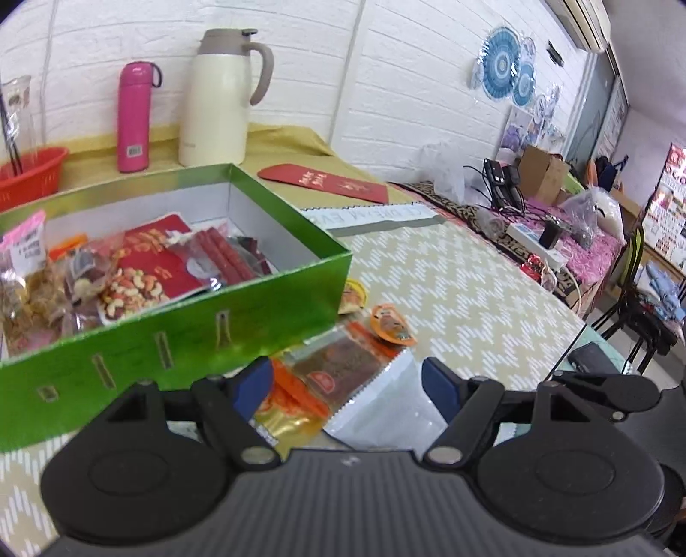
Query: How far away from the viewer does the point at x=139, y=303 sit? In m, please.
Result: About 0.176 meters.
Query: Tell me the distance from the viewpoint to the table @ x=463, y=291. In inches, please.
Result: About 13.4 inches.
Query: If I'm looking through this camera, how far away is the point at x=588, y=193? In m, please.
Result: About 0.966 meters.
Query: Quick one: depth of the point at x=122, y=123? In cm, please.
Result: About 38.0 centimeters.
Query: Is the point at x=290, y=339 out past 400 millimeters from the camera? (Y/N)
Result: N.
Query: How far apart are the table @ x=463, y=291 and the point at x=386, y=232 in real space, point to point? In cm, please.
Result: About 13.3 centimeters.
